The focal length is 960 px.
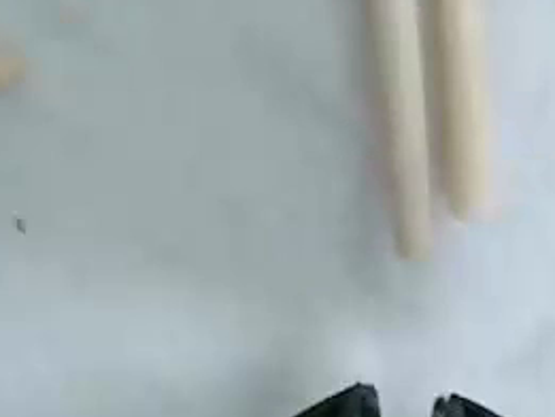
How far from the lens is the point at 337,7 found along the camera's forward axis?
142mm

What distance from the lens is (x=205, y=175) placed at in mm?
153

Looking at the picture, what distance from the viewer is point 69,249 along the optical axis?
161mm

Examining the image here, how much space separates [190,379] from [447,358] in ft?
0.144

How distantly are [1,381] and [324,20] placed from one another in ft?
0.272

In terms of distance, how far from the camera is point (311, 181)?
0.499 ft

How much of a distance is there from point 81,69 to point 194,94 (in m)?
0.016

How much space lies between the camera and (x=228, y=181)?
0.154 metres

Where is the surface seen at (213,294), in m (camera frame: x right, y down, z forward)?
(-0.010, 0.014, 0.161)

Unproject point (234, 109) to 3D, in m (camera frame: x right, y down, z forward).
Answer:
(-0.006, -0.015, 0.149)

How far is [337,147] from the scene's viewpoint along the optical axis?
0.149m

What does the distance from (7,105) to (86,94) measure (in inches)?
0.47

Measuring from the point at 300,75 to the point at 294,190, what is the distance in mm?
18

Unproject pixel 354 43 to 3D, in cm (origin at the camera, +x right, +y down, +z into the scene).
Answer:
(1.1, -2.4, 14.3)

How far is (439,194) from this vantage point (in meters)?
0.152

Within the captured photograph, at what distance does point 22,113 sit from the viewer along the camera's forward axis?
15.4 centimetres

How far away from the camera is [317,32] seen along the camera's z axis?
14.4 cm
